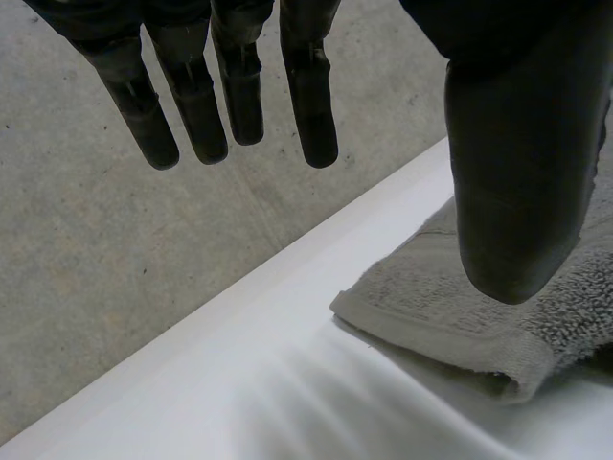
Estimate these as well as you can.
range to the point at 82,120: 56 centimeters
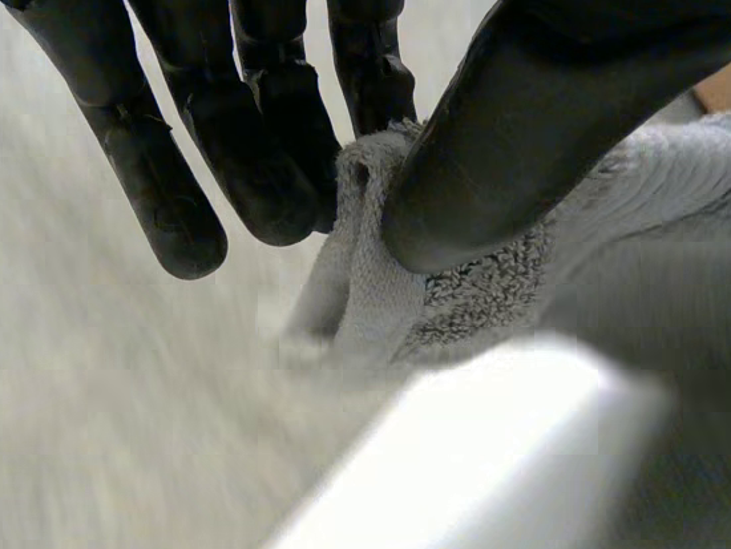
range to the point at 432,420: 49 centimeters
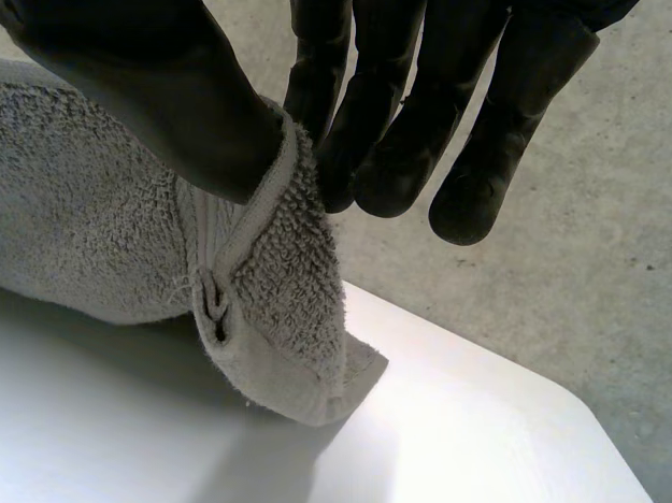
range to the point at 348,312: 59 centimeters
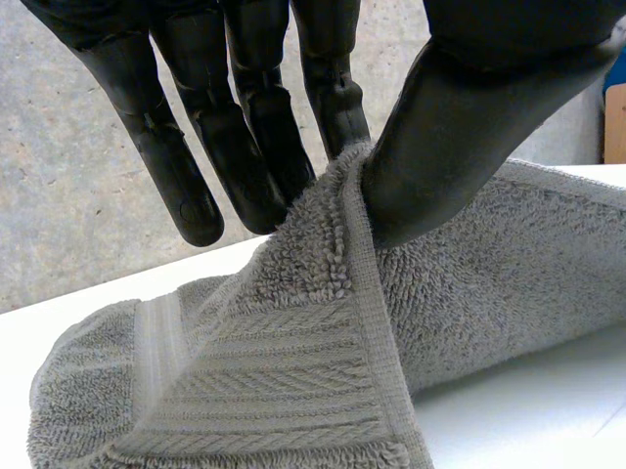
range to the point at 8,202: 48 centimeters
